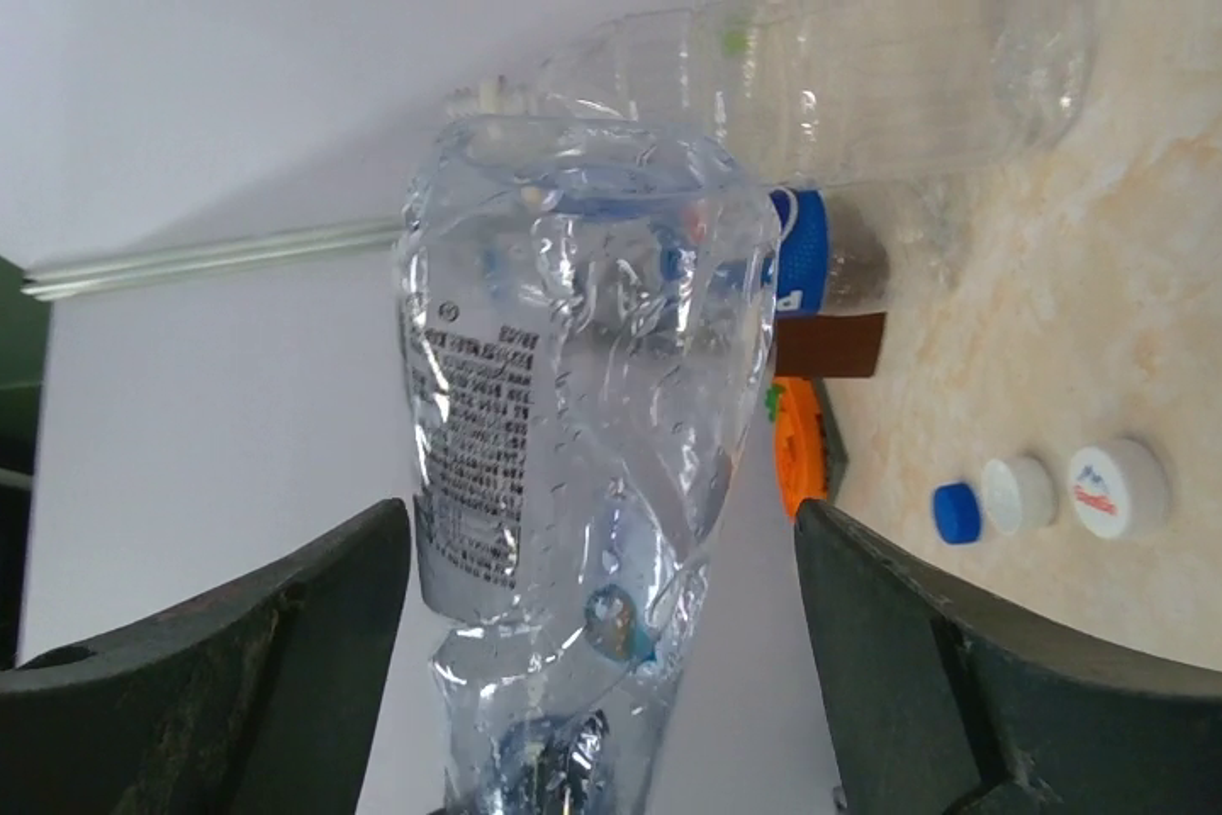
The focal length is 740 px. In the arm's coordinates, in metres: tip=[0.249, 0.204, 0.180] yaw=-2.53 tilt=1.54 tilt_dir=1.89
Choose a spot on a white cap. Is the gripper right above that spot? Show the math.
White cap: at (1119, 493)
Going straight down, the gripper lands: right of the picture
Gap right in the picture ≈ 0.062 m (as if seen from straight overhead; perspective puts the point's pixel left of the landing spot)
Gap up in the picture ≈ -0.060 m
Picture right, in the arm's axes = (cos(yaw), sin(yaw)) = (cos(-2.53), sin(-2.53)) = (-0.819, -0.574)
Picture up, in the arm's axes = (-sin(yaw), cos(yaw)) = (0.574, -0.819)
Move = gap right · picture right + gap up · picture up = 0.062 · (-0.819, -0.574) + (-0.060) · (0.574, -0.819) = (-0.085, 0.014) m
New position = tip + move = (0.249, 0.204) + (-0.085, 0.014) = (0.164, 0.218) m
Distance to move = √((-0.085)² + 0.014²) = 0.086 m
Lined up (within 0.02 m)? 0.086 ≥ 0.02, so no
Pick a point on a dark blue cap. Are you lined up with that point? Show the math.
Dark blue cap: at (954, 501)
Going straight down, the gripper lands: right of the picture
Gap right in the picture ≈ 0.147 m (as if seen from straight overhead; perspective puts the point's pixel left of the landing spot)
Gap up in the picture ≈ -0.161 m
Picture right, in the arm's axes = (cos(yaw), sin(yaw)) = (cos(-2.53), sin(-2.53)) = (-0.819, -0.574)
Picture up, in the arm's axes = (-sin(yaw), cos(yaw)) = (0.574, -0.819)
Move = gap right · picture right + gap up · picture up = 0.147 · (-0.819, -0.574) + (-0.161) · (0.574, -0.819) = (-0.213, 0.047) m
New position = tip + move = (0.249, 0.204) + (-0.213, 0.047) = (0.036, 0.251) m
Distance to move = √((-0.213)² + 0.047²) = 0.218 m
Lined up (within 0.02 m)? 0.218 ≥ 0.02, so no
